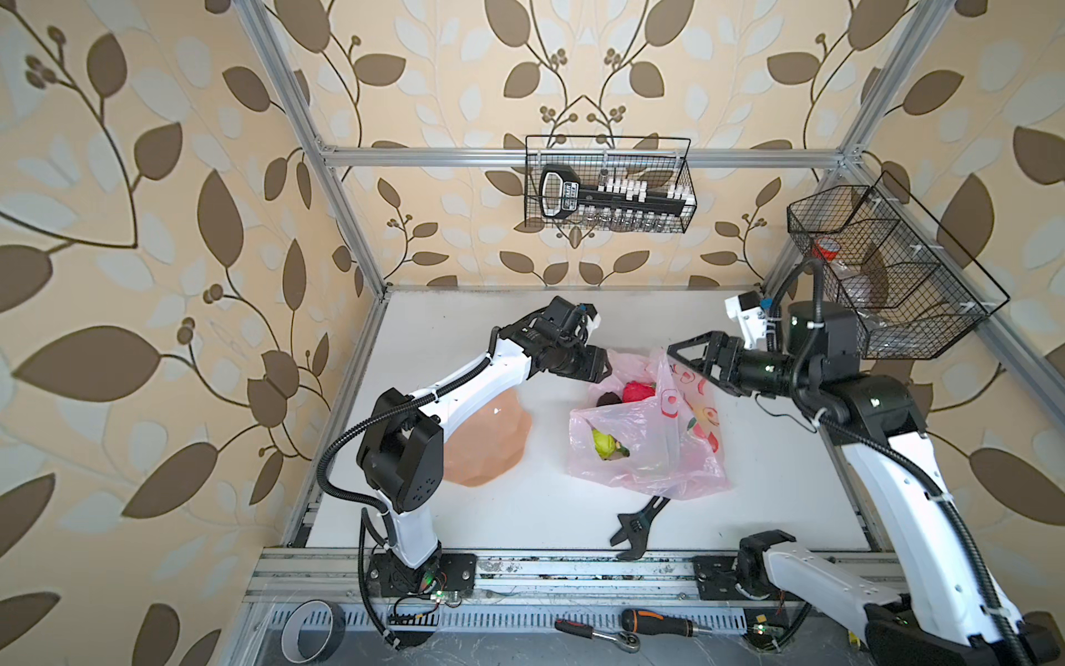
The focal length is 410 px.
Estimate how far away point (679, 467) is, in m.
0.795
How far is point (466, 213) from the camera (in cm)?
106.1
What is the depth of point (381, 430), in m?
0.484
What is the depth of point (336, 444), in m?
0.426
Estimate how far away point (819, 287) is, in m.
0.458
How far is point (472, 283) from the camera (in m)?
1.255
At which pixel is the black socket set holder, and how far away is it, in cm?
(562, 193), 85.4 cm
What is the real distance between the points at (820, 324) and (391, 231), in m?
1.009
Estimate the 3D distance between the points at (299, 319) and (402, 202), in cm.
38.2
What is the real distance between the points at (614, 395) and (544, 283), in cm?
45.9
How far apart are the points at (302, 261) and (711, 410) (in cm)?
97.6
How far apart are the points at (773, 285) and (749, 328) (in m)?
0.752
